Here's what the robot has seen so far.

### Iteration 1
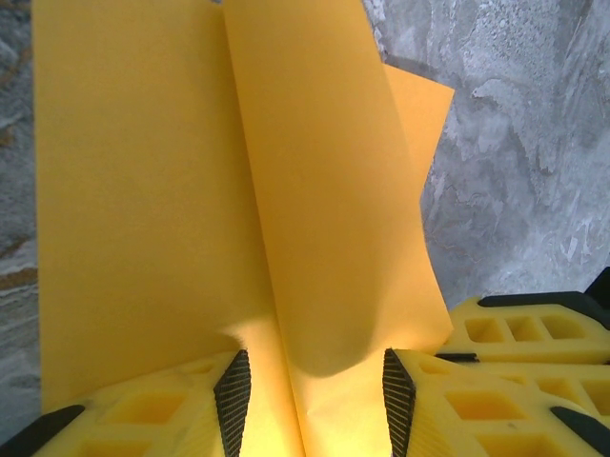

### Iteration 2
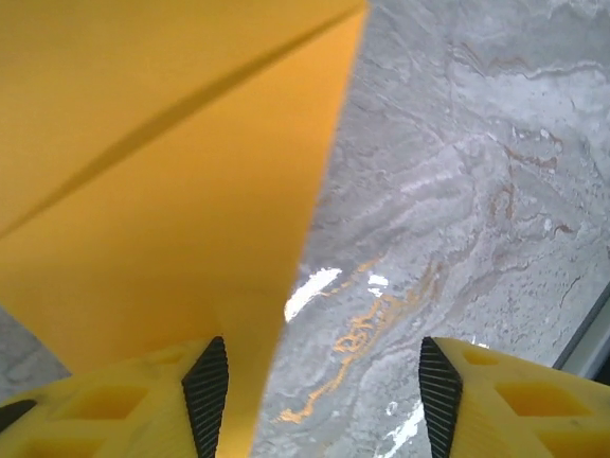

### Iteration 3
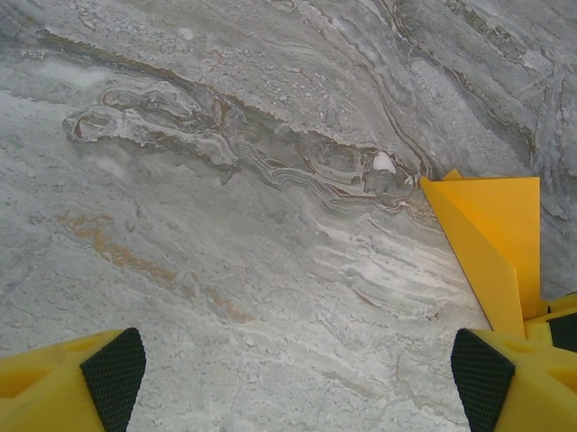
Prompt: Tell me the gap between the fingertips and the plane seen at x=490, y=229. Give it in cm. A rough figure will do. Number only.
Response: 23

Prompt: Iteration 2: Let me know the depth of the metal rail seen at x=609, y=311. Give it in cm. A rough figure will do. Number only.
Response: 21

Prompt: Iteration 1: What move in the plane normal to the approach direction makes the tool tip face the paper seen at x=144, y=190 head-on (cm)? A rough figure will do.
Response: 3 left, then 5 up

